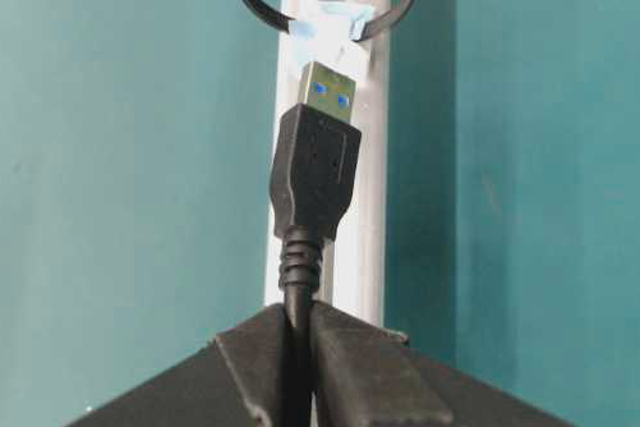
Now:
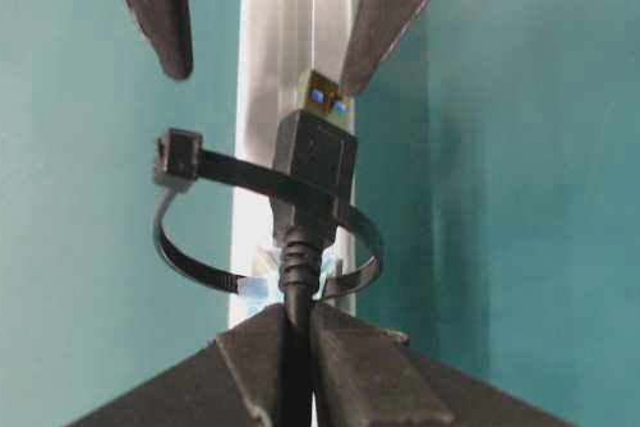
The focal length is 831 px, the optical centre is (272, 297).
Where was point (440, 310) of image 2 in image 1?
[458, 82]
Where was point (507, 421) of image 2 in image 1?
on the gripper
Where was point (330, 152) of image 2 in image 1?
moved
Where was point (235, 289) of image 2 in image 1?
[286, 26]
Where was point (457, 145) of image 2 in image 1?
out of view
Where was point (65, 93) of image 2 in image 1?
out of view
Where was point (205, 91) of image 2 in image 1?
out of view
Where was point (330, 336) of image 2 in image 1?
on the gripper
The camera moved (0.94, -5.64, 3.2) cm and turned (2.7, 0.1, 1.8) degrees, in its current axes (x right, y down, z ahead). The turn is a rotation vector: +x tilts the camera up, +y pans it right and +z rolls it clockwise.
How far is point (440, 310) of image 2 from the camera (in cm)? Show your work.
In image 1: (458, 82)
Lens distortion: small
Without the rotation = (458, 82) rotated by (-2.7, -0.1, -1.8) degrees = (448, 118)
Disparity in y = 118 - 310 = -192 px
Pixels from centre = 118 - 297 = -179 px
Depth = (focal length * move down - pixels from centre * move ahead) / disparity = (831 * (-5.64) - (-179) * 3.2) / (-192) = (-4686.84 - (-572.8)) / (-192) = -4114.04 / (-192) = 21.4 cm
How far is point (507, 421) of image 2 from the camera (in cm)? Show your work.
In image 1: it moves with the camera, so can't triangulate
Depth by eye: about 9.6 cm
